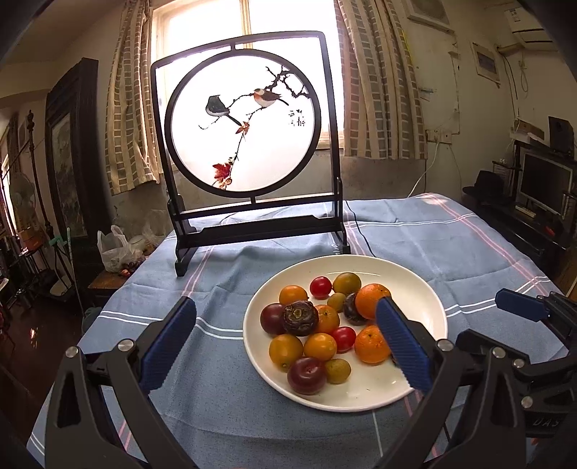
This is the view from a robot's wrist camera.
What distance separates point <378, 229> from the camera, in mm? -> The camera is 498 millimetres from point <378, 229>.
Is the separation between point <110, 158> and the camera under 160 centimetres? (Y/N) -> Y
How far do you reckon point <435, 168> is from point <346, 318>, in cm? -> roughly 115.8 centimetres
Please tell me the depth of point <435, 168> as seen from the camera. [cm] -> Maybe 99.3 centimetres.
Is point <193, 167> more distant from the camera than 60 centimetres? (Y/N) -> N
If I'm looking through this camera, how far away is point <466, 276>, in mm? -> Around 300 millimetres.
